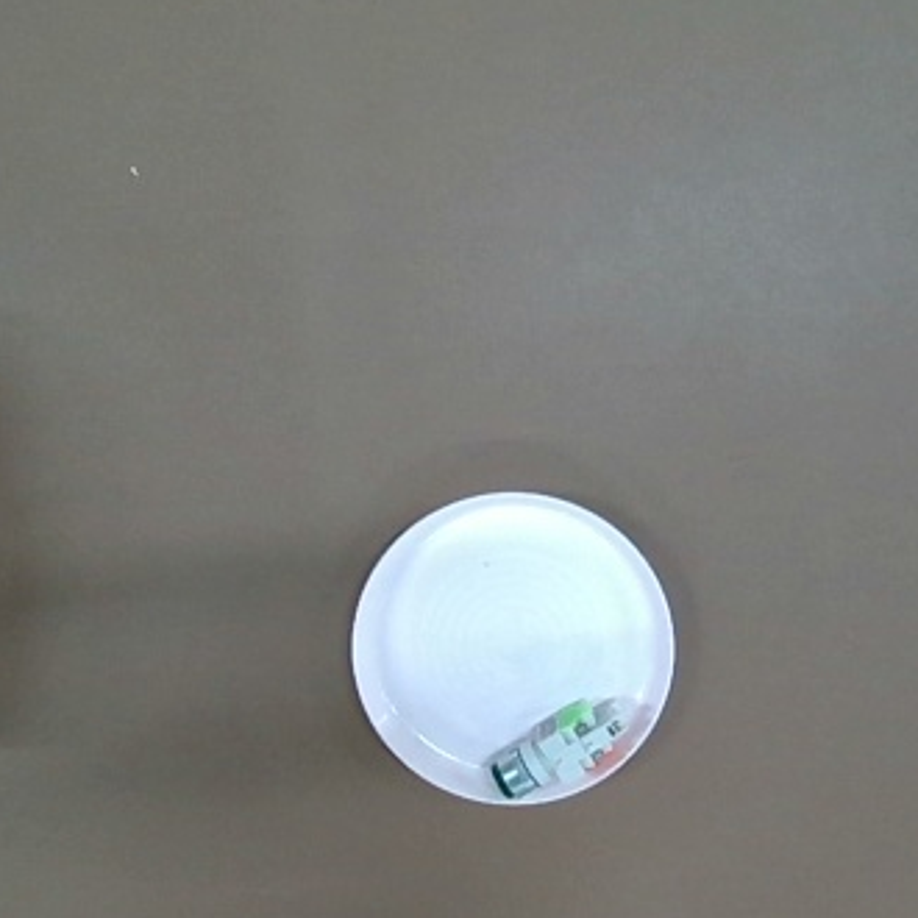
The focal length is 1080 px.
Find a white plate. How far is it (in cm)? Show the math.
Position in the image: (513, 605)
Edge pixels: (354, 648), (671, 648)
Apparent size = 671 - 354 = 317 px
Physical size ≈ 18.4 cm
Depth = focal length · physical size / apparent size = 1080 · 18.4 / 317 = 62.7 cm
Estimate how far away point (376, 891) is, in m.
0.67
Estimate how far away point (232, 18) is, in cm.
56.7
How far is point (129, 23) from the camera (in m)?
0.57
